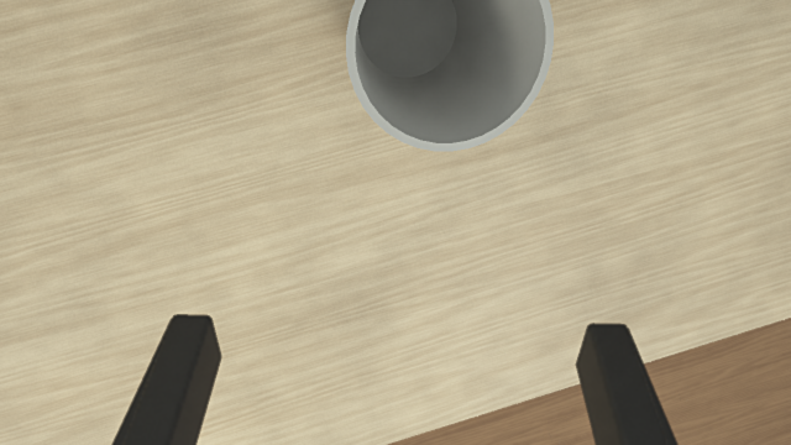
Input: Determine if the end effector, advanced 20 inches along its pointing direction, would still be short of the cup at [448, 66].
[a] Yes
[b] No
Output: b
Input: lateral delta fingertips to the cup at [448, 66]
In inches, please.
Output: 0.7 inches right
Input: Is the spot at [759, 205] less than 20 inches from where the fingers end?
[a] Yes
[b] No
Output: a
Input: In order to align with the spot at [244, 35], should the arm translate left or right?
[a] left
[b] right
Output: a
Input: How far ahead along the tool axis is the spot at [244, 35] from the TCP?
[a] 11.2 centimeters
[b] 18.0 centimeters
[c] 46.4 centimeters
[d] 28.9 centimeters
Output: b
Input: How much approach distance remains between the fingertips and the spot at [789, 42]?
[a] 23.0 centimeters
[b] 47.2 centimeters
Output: a
